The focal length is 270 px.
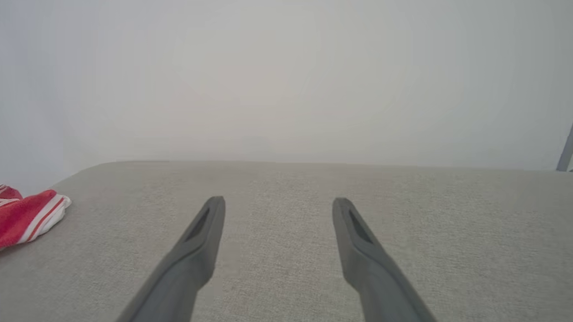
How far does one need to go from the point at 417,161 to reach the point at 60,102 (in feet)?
3.030

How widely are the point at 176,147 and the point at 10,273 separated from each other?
0.434 metres

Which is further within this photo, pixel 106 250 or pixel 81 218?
pixel 81 218

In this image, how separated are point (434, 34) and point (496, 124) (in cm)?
20.1

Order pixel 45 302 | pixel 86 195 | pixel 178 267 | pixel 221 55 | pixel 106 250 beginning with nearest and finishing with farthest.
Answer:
pixel 178 267, pixel 45 302, pixel 106 250, pixel 86 195, pixel 221 55

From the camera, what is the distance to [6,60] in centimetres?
68.8

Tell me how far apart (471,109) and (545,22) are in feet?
0.525

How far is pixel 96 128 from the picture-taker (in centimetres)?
73.7

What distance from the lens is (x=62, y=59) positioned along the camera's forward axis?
0.653 m

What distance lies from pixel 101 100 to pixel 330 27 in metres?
0.600

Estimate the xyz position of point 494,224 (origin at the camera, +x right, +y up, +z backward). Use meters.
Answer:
(0.202, -0.062, -0.271)

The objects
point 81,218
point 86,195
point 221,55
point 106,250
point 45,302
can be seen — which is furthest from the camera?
point 221,55

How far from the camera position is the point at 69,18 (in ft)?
1.943

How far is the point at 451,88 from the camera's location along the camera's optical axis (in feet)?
1.610

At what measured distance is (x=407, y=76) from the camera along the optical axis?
497mm

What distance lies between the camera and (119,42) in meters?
0.591

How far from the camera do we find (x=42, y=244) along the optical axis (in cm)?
33.2

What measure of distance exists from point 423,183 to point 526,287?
0.160 meters

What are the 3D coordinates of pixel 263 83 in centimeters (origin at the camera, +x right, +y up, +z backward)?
(-4.8, 15.9, -56.1)

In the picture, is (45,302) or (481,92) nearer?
(45,302)

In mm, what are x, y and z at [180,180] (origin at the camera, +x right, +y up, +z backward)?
(-170, -31, -435)

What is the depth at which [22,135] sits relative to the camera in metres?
0.760

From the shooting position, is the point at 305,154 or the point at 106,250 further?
the point at 305,154
